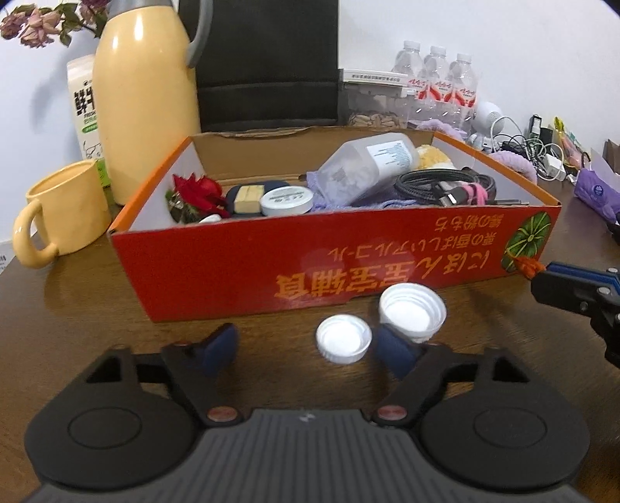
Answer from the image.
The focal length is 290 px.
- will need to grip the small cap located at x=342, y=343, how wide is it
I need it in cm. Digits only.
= 3.1
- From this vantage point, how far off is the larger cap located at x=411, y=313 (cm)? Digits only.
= 16.2
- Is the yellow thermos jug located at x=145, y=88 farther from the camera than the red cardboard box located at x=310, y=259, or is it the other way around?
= yellow thermos jug
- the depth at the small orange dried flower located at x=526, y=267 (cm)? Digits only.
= 13.9
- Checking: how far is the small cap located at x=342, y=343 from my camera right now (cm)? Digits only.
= 15.1
